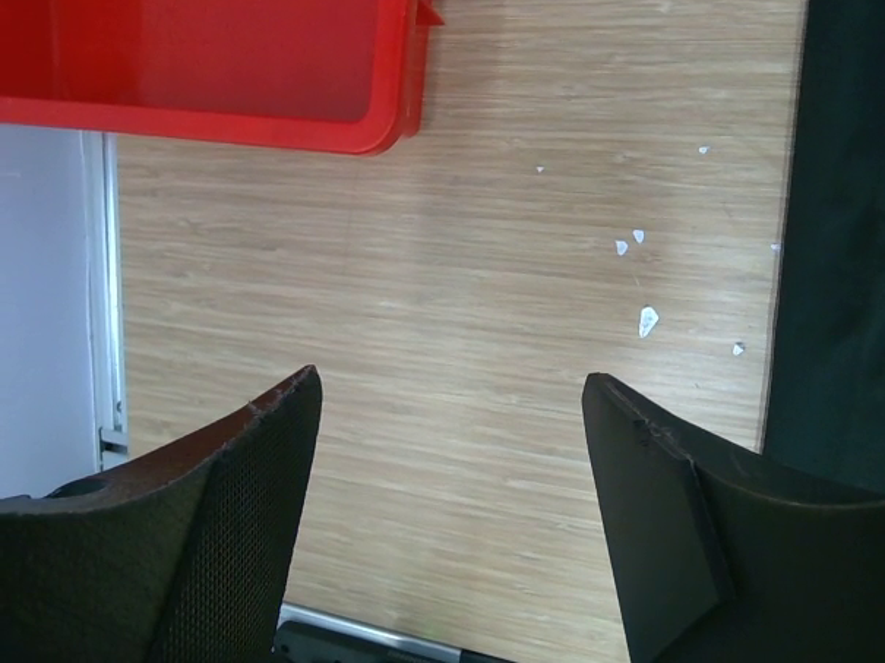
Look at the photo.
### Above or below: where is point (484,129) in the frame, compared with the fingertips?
above

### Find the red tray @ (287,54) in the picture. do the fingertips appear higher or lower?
lower

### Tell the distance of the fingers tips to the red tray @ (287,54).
26.8 centimeters

